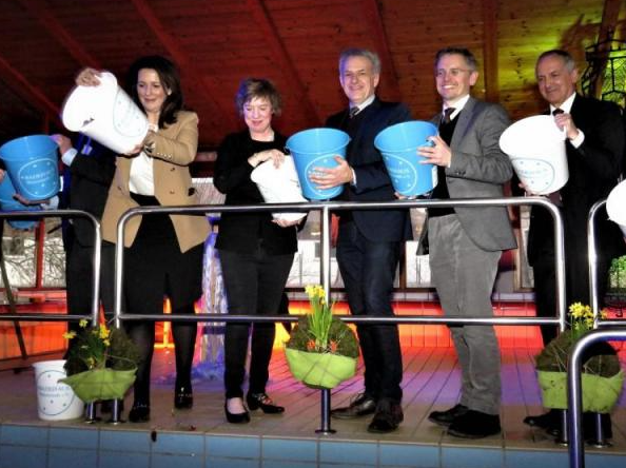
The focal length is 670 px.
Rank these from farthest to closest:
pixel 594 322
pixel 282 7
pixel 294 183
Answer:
1. pixel 282 7
2. pixel 294 183
3. pixel 594 322

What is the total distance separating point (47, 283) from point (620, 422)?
889 centimetres

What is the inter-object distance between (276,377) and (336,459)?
8.68 feet

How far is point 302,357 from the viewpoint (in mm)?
2679

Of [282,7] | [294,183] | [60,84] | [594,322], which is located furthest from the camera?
[60,84]

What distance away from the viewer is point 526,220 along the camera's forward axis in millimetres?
10028

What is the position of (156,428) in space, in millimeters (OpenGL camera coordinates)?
(-642, -799, -2877)

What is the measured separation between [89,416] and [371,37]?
223 inches

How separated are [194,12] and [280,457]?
606 cm

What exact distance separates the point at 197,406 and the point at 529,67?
636 cm

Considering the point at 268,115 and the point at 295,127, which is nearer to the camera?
the point at 268,115

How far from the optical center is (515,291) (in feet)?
32.1

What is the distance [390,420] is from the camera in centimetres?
281

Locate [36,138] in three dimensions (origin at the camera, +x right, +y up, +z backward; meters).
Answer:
(-1.23, 0.43, -3.06)

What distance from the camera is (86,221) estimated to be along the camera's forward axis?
3.25 m

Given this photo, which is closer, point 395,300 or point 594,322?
point 594,322

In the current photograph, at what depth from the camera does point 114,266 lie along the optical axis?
10.8 feet

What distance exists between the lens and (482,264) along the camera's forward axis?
286 cm

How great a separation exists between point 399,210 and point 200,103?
678 centimetres

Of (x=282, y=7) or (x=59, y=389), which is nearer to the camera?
(x=59, y=389)

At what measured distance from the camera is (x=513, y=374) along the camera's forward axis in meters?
5.40

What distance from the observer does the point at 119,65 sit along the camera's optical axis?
8.51 meters

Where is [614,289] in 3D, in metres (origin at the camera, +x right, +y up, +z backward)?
(3.32, -0.61, -7.30)
